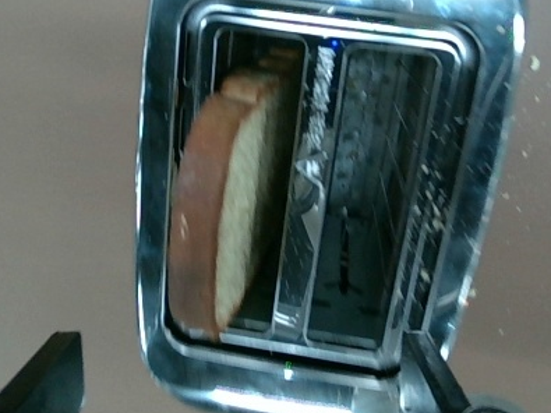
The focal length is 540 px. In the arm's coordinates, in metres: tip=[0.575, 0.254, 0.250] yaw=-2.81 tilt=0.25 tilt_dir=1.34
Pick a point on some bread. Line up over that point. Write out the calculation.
Bread: pixel (232, 189)
Going straight down, the gripper lands at: (278, 227)
Gap right in the image ~ -0.012 m
Gap up in the image ~ 0.030 m
Image right, in the arm's axes = (cos(yaw), sin(yaw)) = (cos(-2.81), sin(-2.81)) = (-0.946, -0.326)
Image up, in the arm's axes = (-sin(yaw), cos(yaw)) = (0.326, -0.946)
Move = gap right * image right + gap up * image up = -0.012 * (-0.946, -0.326) + 0.030 * (0.326, -0.946) = (0.021, -0.024) m
New position = tip + move = (0.575, 0.254) + (0.021, -0.024) = (0.596, 0.230) m
Distance to move = sqrt(0.021**2 + (-0.024)**2) = 0.032 m
Lined up to begin with (within 0.02 m)? 0.032 >= 0.02, so no
